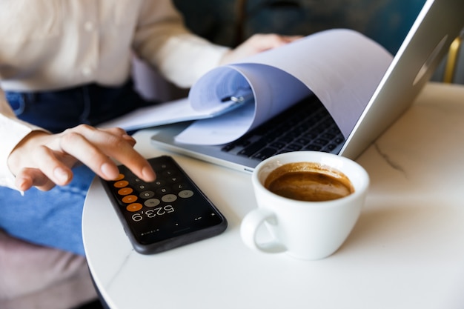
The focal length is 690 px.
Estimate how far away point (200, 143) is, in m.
0.704
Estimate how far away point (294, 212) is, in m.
0.511
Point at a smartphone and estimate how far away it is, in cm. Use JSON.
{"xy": [162, 207], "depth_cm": 59.7}
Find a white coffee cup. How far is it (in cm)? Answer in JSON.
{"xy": [301, 215], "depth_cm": 51.0}
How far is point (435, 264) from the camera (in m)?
0.541
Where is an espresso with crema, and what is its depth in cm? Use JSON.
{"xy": [308, 182], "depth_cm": 55.7}
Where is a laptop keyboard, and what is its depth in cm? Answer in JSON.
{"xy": [291, 133], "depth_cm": 73.2}
